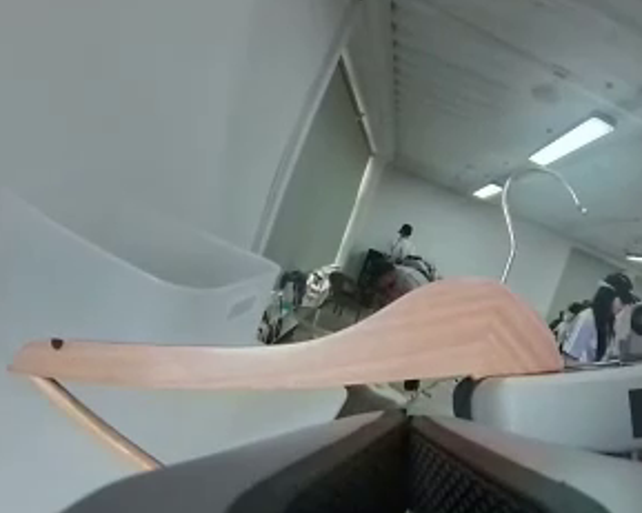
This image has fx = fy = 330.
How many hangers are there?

There is one hanger.

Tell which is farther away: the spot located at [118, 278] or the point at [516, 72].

the point at [516, 72]

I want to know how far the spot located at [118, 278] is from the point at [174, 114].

0.87m

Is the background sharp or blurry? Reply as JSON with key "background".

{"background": "blurry"}

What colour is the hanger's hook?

Silver

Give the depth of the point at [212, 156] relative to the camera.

1.29m

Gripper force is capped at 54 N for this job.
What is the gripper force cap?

The gripper force cap is 54 N.

